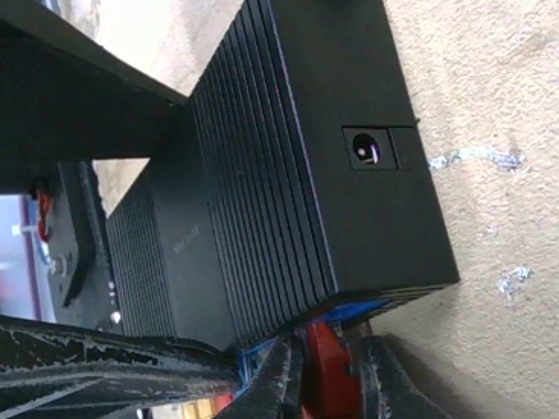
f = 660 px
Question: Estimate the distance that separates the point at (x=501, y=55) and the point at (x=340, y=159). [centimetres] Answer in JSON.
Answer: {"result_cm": 3.4}

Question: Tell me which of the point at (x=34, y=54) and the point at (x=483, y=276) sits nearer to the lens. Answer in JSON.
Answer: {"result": "point at (x=483, y=276)"}

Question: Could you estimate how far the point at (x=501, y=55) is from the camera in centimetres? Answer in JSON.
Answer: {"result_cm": 11.5}

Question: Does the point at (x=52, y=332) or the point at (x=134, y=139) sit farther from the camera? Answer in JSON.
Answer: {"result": "point at (x=134, y=139)"}

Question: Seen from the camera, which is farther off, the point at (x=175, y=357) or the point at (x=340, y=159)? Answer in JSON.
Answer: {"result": "point at (x=175, y=357)"}

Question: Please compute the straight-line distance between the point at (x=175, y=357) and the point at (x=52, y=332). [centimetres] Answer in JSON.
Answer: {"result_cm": 2.8}

